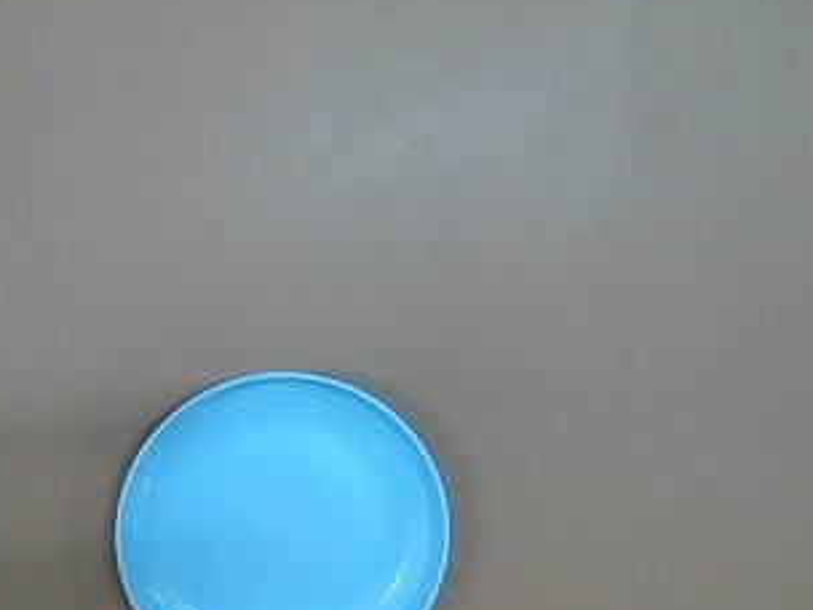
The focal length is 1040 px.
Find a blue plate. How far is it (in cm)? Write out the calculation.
Location: (284, 531)
Endpoints: (116, 533), (447, 533)
Apparent span = 447 - 116 = 331 px
True span ≈ 19.6 cm
Depth = focal length * true span / apparent span = 1040 * 19.6 / 331 = 61.6 cm
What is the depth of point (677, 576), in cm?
64.6
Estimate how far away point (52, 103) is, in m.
0.59
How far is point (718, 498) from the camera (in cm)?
64.0
